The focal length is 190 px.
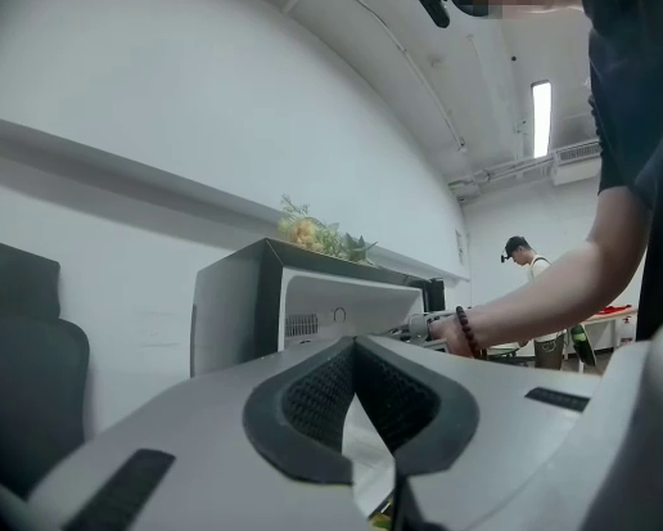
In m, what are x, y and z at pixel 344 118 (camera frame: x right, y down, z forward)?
(0.073, -1.035, 1.144)

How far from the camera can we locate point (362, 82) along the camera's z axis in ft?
4.57

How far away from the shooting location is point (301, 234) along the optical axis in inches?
11.60

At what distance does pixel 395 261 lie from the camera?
154.7cm

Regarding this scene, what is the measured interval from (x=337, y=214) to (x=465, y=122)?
242.9 cm

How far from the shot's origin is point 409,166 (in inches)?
69.87

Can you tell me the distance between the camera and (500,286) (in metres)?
2.58

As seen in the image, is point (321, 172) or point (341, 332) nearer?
point (341, 332)

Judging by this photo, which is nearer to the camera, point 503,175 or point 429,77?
point 429,77

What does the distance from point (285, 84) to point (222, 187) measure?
2.517 feet

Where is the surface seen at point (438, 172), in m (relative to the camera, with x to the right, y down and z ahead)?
(1.674, -1.440, 2.541)

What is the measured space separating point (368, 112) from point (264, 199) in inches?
53.68

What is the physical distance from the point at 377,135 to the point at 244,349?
1779 mm

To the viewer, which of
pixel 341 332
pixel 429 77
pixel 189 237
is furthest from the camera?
pixel 429 77

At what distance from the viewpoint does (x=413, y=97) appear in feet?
4.95

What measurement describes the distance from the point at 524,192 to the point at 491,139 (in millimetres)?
1450

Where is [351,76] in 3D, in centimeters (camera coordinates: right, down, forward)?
(13.3, -169.9, 127.1)

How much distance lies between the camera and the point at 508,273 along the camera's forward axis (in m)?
2.51

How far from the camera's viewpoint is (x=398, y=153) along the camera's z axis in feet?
5.41

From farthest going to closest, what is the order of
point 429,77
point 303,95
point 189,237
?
point 429,77 → point 303,95 → point 189,237

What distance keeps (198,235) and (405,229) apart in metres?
1.40

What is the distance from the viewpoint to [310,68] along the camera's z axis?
0.95 metres

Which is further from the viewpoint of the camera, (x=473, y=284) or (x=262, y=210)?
(x=473, y=284)
